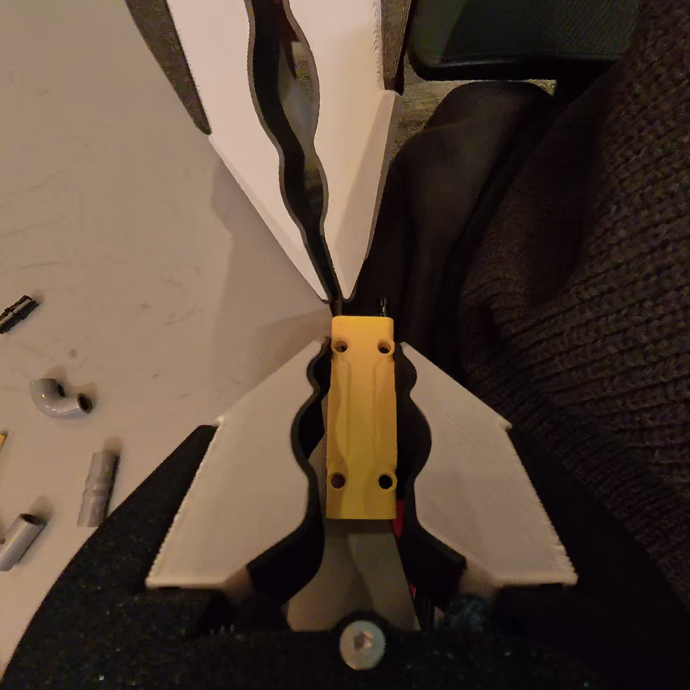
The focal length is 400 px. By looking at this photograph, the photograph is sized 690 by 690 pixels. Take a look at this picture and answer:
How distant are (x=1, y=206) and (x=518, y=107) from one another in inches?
11.46

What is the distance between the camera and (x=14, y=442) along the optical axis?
14.5 centimetres

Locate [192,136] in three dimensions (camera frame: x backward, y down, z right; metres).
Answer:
(-0.187, -0.087, -0.065)

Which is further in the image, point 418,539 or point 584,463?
point 584,463

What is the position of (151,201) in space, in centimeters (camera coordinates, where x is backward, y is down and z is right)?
(-17.7, -5.7, -7.8)

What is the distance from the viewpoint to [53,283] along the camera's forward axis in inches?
6.47

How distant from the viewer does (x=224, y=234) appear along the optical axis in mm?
172

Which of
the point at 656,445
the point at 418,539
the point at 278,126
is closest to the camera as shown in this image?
the point at 418,539

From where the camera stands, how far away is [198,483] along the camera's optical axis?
3.11 inches

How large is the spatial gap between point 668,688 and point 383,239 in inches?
7.59

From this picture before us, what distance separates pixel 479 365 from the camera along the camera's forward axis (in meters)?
0.179

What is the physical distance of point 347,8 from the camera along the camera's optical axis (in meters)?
0.114

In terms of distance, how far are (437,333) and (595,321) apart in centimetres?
8.0

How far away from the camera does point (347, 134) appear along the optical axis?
12.5 centimetres

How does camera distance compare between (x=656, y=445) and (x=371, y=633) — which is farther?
(x=656, y=445)

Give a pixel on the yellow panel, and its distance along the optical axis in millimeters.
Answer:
(361, 418), 139 millimeters

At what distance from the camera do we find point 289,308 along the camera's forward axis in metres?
0.162

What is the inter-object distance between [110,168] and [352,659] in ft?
0.655
